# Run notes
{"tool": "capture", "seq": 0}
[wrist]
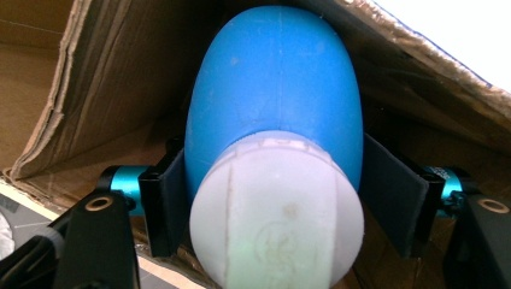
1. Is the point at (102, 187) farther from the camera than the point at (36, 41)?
no
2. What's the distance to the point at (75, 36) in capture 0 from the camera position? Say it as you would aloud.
seven centimetres
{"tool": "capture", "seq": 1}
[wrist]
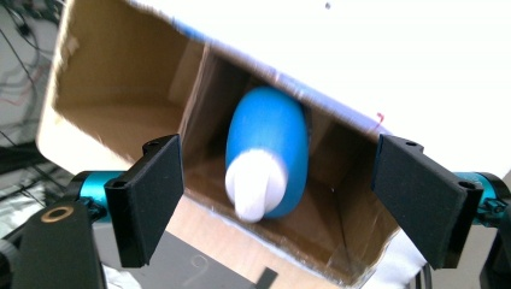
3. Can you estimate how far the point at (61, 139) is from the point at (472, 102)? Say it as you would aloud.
fifty-six centimetres
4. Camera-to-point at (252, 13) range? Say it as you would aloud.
thirty centimetres
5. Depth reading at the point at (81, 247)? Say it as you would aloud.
five centimetres
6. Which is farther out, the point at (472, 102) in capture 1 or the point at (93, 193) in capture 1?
the point at (472, 102) in capture 1
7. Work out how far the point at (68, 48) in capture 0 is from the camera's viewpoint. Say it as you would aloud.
seven centimetres
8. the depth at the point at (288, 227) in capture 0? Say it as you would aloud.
five centimetres
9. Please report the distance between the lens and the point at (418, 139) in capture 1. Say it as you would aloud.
thirty centimetres
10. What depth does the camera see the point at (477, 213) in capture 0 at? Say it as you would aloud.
six centimetres
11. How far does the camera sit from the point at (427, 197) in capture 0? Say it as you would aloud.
seven centimetres
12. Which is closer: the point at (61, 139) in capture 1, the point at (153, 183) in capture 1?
the point at (153, 183) in capture 1
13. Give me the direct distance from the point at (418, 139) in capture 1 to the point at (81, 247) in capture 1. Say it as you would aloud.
thirty-three centimetres
